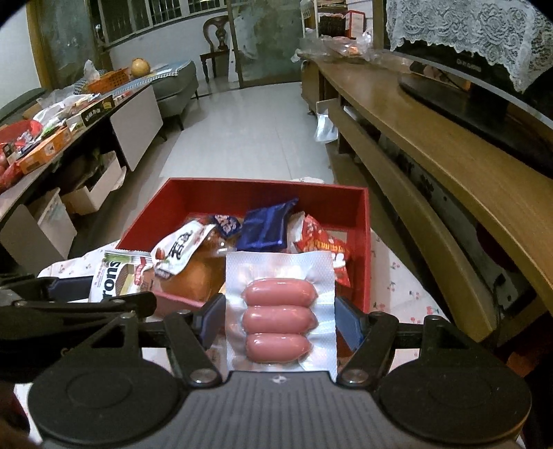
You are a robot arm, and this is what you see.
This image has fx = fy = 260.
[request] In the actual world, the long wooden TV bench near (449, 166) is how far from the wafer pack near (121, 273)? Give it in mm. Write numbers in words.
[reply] Three hundred forty-seven millimetres.
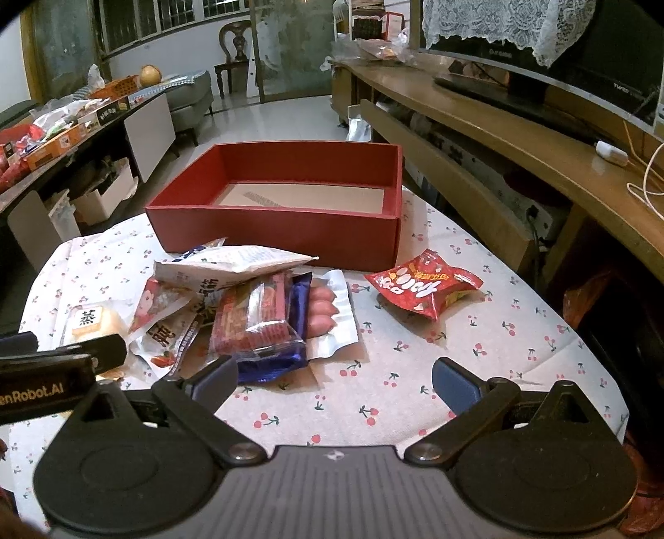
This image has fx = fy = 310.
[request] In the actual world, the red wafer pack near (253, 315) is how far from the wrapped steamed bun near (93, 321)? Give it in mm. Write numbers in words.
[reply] One hundred sixty-six millimetres.
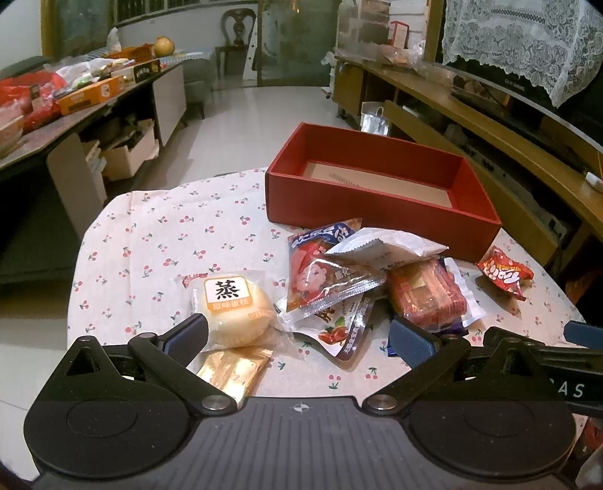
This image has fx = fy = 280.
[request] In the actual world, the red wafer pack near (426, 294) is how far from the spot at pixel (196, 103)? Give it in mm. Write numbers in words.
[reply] One thousand six hundred eighty-two millimetres.
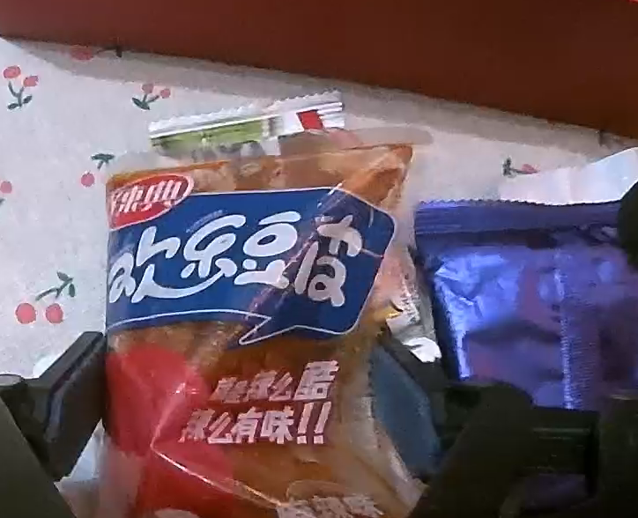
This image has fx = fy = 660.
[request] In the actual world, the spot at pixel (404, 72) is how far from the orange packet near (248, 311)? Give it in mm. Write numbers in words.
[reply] One hundred fourteen millimetres.
